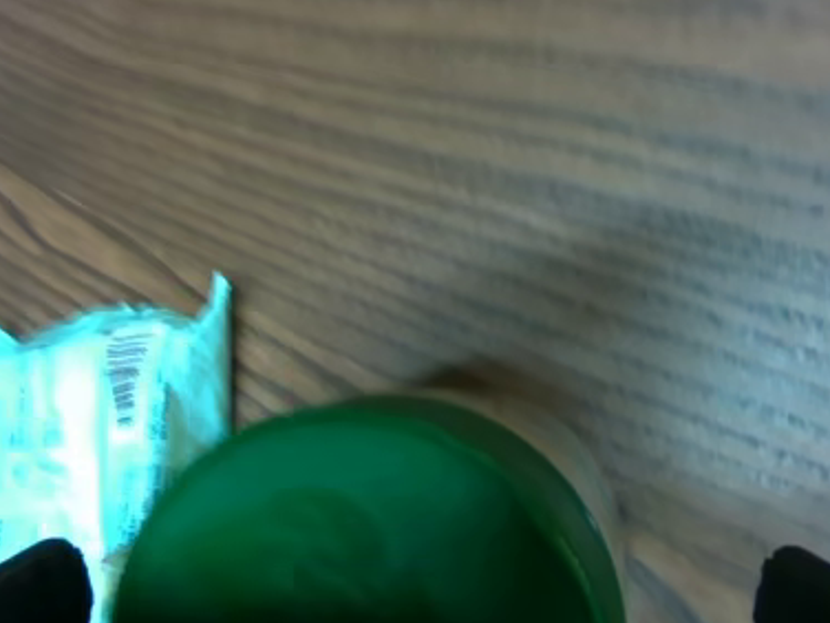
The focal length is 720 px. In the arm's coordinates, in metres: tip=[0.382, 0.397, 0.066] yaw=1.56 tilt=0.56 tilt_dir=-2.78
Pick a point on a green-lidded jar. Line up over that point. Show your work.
Green-lidded jar: at (374, 575)
Spot straight below the gripper: (427, 580)
Offset right in the image ≈ -0.004 m
Offset up in the image ≈ 0.004 m
Image right, in the arm's axes = (cos(yaw), sin(yaw)) = (cos(1.56), sin(1.56)) = (0.011, 1.000)
Image up, in the arm's axes = (-sin(yaw), cos(yaw)) = (-1.000, 0.011)
Move = offset right · image right + offset up · image up = -0.004 · (0.011, 1.000) + 0.004 · (-1.000, 0.011) = (-0.004, -0.004) m
Goal = tip + move = (0.382, 0.397) + (-0.004, -0.004) = (0.378, 0.393) m
Length of the move = √((-0.004)² + (-0.004)²) = 0.006 m
Already lined up (within 0.02 m)? 0.006 < 0.02, so yes
